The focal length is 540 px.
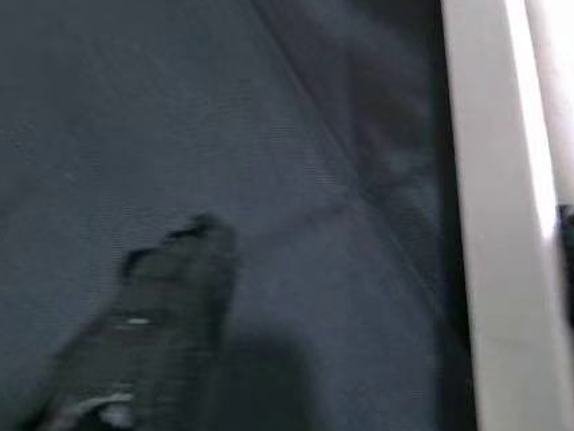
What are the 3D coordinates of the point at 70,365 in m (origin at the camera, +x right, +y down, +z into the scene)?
(-0.024, 0.017, 0.064)

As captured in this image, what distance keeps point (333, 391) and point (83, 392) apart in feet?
0.238

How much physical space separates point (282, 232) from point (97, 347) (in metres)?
0.073

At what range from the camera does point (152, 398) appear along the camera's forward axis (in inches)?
2.58

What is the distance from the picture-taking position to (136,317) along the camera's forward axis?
73 mm

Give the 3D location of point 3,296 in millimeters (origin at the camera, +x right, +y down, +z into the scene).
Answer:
(-60, 17, 123)

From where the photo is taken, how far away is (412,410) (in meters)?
0.125

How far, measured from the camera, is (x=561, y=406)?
8.2 centimetres

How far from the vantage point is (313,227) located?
5.44 inches

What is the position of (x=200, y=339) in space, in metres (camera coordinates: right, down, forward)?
(-0.013, 0.018, 0.083)

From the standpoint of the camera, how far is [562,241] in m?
0.090

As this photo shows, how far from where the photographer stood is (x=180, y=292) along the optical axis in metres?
0.081

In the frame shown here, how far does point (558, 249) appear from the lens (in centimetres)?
8.9

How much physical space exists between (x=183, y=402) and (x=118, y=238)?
6.3 centimetres

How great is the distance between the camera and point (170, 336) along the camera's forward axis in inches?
2.85
